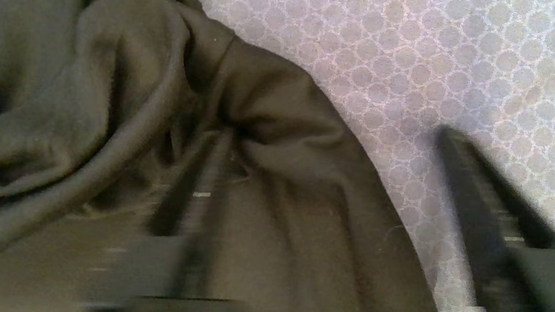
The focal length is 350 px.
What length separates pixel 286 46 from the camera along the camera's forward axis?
0.449ft

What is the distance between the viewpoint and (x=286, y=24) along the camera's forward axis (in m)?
0.134

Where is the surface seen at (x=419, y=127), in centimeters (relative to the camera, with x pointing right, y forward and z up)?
(5.7, 13.7, 1.2)

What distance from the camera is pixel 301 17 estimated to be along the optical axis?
133mm

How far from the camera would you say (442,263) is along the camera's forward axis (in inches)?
5.62

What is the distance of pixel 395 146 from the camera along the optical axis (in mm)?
138

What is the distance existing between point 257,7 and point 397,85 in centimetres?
6.2

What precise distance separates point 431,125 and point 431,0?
0.047m

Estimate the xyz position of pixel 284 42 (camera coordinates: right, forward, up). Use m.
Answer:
(0.003, 0.136, 0.045)

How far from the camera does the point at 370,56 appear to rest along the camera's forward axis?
134mm

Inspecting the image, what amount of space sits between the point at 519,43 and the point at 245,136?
108 mm

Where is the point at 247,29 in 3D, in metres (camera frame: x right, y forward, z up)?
(-0.012, 0.137, 0.050)

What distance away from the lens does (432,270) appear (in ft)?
0.469

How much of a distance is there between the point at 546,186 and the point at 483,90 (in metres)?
0.045

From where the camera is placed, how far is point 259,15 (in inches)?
5.31

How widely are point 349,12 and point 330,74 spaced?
2.4 centimetres

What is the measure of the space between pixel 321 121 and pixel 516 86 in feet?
0.257

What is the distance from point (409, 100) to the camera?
0.135 metres
